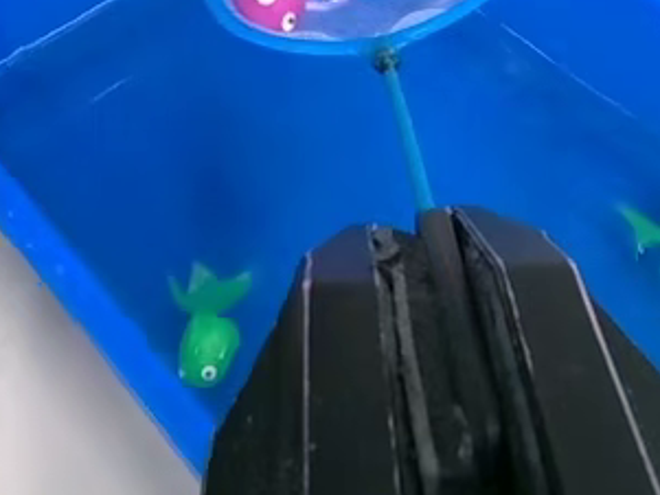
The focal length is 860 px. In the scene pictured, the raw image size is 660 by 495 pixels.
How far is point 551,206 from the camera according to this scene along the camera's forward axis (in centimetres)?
25.9

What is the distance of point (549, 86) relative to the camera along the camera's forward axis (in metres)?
0.280

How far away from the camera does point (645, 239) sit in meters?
0.249

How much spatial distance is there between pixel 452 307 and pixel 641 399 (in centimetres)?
1.7

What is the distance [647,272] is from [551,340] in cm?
19.5

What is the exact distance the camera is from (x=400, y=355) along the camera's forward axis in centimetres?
6.8

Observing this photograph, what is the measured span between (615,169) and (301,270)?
0.683 ft

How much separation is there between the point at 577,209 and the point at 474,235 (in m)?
0.189

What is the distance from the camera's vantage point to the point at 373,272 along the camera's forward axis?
0.076 m

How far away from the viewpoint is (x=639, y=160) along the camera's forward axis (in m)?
0.263

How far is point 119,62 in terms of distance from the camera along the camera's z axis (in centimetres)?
31.5

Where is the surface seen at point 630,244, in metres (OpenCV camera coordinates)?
(0.088, -0.001, 0.251)

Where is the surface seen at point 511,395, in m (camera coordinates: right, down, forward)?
(0.013, 0.011, 0.063)

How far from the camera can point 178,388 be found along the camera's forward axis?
19.8cm

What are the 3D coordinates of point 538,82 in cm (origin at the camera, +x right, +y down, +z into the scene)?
(6.9, -5.5, 28.1)

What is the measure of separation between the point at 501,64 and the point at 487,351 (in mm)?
234

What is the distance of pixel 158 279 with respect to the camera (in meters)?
0.274
